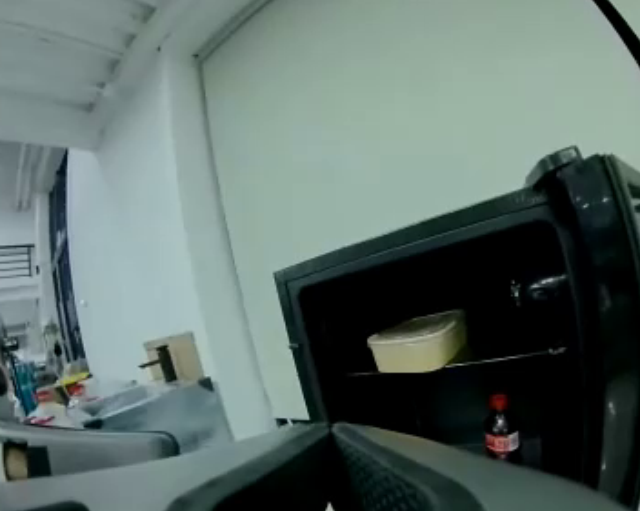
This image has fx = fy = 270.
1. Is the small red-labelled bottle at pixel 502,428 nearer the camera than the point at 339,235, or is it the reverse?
the small red-labelled bottle at pixel 502,428
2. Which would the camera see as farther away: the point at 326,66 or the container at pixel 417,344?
the point at 326,66
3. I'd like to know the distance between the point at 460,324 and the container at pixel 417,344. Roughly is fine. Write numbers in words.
ten centimetres
